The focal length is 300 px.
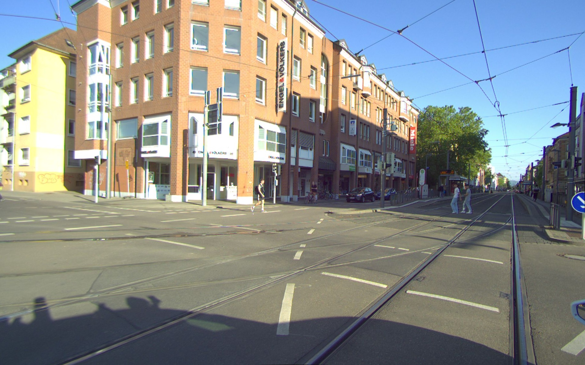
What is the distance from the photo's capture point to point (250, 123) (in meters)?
23.5

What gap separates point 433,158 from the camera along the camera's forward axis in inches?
2635

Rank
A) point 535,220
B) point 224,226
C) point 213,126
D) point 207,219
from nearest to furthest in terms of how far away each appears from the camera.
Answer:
point 224,226
point 207,219
point 535,220
point 213,126

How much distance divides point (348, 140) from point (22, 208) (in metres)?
31.3

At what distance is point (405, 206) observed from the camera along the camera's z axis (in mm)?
18979

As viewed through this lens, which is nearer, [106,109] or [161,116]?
[161,116]

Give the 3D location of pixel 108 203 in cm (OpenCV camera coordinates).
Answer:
(-1150, 114, 1852)

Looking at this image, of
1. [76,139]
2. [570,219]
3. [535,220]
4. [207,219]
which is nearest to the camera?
[207,219]

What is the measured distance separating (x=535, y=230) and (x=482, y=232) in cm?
173

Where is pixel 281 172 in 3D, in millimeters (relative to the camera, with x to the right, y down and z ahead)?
(-1145, -1075, 27191)

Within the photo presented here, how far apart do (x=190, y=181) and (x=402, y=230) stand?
22063 millimetres

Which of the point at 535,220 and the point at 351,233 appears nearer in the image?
the point at 351,233

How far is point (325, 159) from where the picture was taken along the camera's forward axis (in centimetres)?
3400

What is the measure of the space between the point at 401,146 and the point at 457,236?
5126 cm

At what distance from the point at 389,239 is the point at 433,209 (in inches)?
451

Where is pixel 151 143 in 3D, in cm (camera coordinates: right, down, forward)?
(-1081, -298, 2265)

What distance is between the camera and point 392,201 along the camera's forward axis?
921 inches

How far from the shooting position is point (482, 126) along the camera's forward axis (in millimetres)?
68190

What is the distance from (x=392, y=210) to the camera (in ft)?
55.4

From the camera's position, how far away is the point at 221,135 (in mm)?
22172

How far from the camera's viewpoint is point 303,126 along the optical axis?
1156 inches

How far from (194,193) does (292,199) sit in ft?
28.0

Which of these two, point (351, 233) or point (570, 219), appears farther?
point (570, 219)
